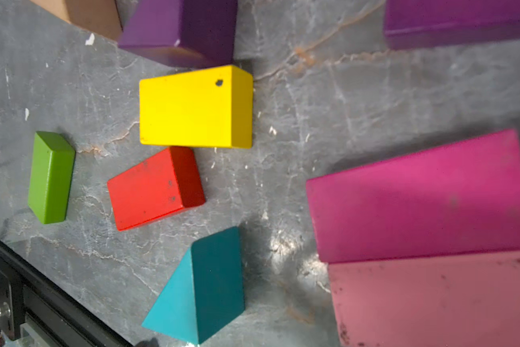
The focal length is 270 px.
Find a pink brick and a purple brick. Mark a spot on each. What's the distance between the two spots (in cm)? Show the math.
Pink brick: at (470, 306), depth ≈ 7.4 cm
Purple brick: at (180, 28), depth ≈ 9.8 cm
Difference in the image plane ≈ 12.5 cm
Depth difference = 9.8 - 7.4 = 2.4 cm
Straight-line distance = √(difference in the image plane² + depth difference²) = √(12.5² + 2.4²) = 12.7 cm
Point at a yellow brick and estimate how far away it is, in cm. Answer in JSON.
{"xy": [196, 106], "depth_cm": 11.7}
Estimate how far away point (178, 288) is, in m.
0.112
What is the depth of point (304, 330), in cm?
12.0
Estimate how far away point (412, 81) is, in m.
0.090
